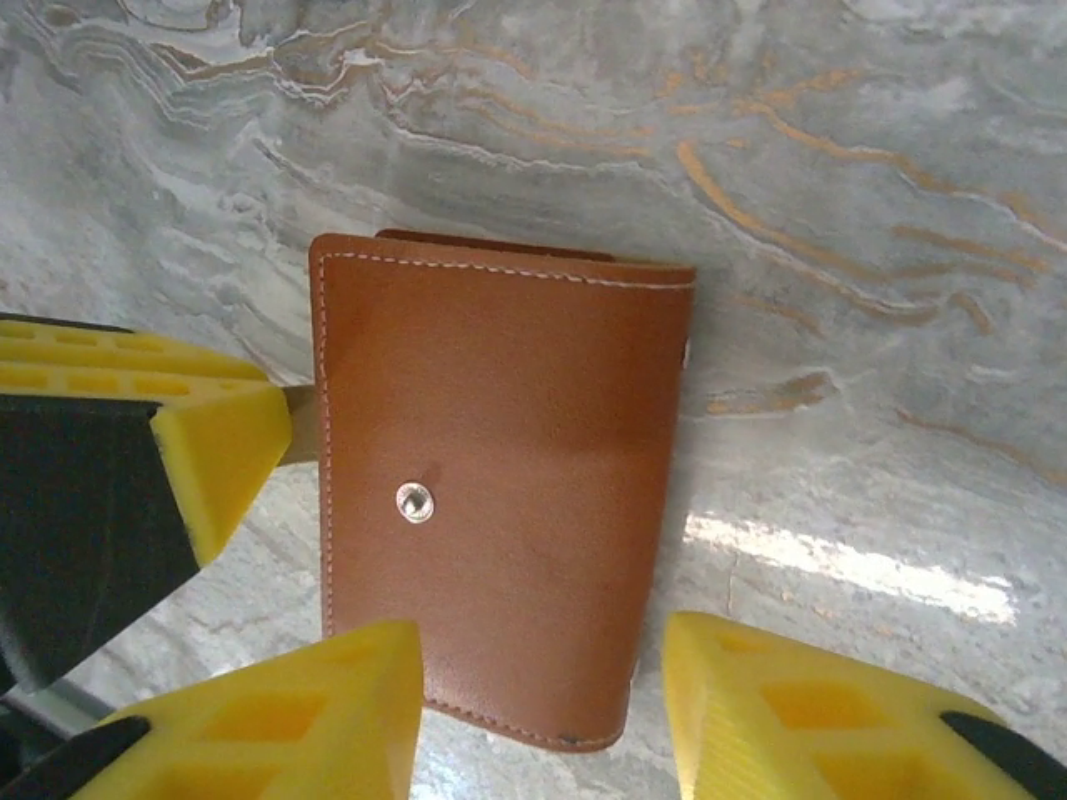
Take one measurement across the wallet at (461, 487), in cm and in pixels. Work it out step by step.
Real span: about 7.3 cm
Edges: (320, 470), (662, 512)
Span in the image = sqrt((662 - 320)^2 + (512 - 470)^2) = 345 px
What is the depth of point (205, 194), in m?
0.179
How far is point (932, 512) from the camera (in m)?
0.116
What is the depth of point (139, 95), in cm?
18.1
